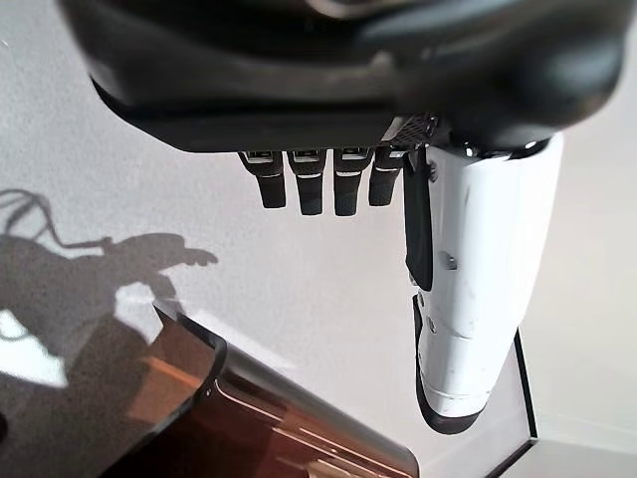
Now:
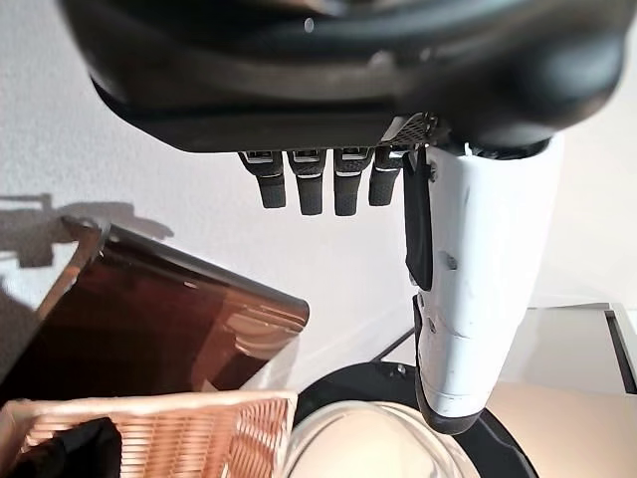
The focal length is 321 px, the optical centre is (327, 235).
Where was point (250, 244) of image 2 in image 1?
[320, 339]
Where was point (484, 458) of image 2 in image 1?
out of view
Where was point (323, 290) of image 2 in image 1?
[393, 401]
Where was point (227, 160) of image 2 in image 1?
[307, 248]
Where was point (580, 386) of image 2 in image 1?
out of view
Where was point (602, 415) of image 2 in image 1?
out of view
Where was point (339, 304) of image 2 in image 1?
[411, 421]
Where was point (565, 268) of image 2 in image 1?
out of view
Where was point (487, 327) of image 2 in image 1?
on the gripper
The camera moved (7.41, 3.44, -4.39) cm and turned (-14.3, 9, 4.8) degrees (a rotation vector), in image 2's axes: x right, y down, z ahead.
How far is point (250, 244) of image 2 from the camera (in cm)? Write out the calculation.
Match in image 1: (320, 339)
Lens distortion: small
With the camera's turn undone = (320, 339) rotated by (14.3, -9, -4.8) degrees = (276, 259)
Parallax in x = 276 - 250 = 26 px
Pixels from centre = 276 - 327 = -51 px
Depth = (focal length * move right - pixels from centre * move ahead) / parallax = (321 * 7.41 - (-51) * (-4.39)) / 26 = (2378.61 - 223.89) / 26 = 2154.72 / 26 = 82.9 cm
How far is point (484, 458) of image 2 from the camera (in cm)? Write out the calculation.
Match in image 1: out of view, so can't triangulate
Depth ≈ 42.9 cm
